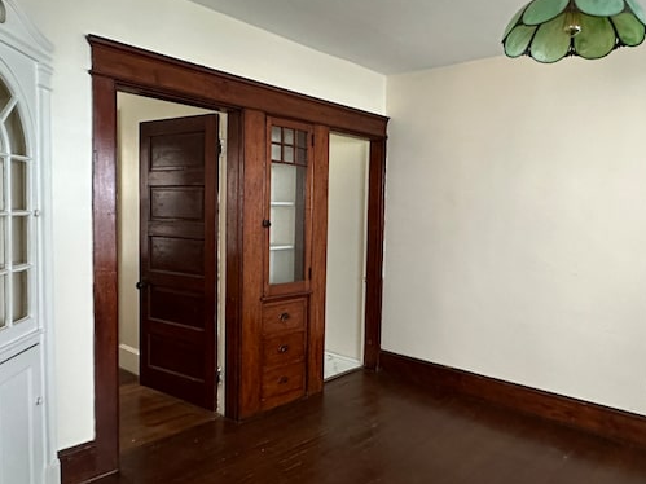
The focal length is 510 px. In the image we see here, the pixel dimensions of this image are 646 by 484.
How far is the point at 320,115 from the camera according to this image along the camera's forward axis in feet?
12.7

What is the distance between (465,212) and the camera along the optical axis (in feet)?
13.2

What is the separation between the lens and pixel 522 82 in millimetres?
3674

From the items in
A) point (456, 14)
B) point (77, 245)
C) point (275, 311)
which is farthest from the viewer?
point (275, 311)

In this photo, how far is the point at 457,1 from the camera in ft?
9.34

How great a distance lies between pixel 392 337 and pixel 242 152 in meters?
2.16

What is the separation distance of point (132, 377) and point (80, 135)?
250 cm

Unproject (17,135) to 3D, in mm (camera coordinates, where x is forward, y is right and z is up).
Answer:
(2223, -1324, 463)

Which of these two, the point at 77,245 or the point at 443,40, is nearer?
the point at 77,245

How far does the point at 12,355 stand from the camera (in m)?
2.15

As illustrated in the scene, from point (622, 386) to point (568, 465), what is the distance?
726mm

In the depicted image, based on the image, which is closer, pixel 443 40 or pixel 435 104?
pixel 443 40

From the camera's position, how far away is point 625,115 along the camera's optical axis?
324 cm

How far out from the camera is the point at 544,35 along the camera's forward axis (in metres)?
1.78

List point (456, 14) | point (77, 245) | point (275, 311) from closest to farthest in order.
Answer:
point (77, 245), point (456, 14), point (275, 311)

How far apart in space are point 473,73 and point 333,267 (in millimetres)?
2136

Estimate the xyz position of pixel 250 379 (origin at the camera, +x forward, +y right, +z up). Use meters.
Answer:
(3.52, -0.50, -0.95)

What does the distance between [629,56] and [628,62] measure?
0.04 m

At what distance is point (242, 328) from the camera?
346 cm

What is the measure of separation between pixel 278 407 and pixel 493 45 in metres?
2.99

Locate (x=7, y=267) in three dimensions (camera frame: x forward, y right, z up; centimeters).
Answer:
(215, -132, -11)

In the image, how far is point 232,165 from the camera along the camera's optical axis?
341 centimetres

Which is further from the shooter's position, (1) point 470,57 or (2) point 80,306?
(1) point 470,57
